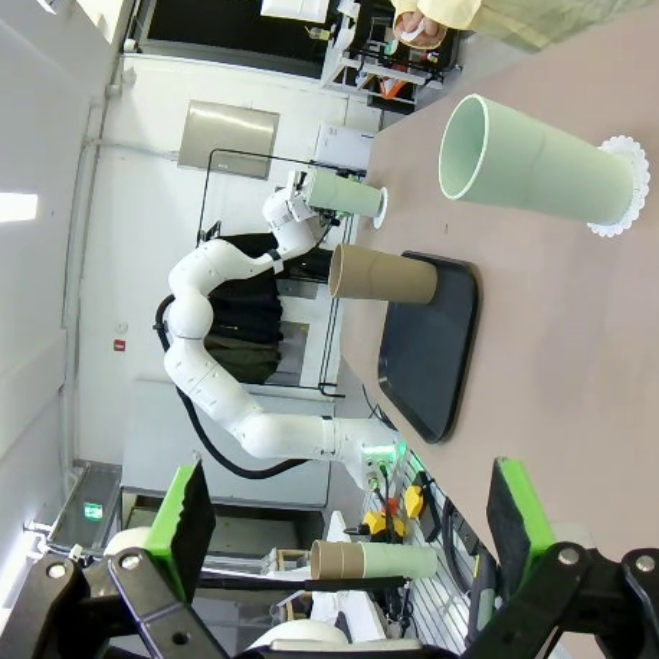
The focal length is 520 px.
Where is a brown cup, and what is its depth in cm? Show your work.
Position in the image: (364, 274)
Edges: (381, 299), (385, 253)
Apparent size = √((385 - 381)² + (299 - 253)²) = 46 px
Actual size ≈ 7.0 cm
Depth = focal length · actual size / apparent size = 520 · 7.0 / 46 = 79.1 cm
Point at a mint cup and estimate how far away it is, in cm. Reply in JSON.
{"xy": [501, 156], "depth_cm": 35.7}
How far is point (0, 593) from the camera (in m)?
2.66
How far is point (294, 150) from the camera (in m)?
4.36
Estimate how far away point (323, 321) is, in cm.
475.6
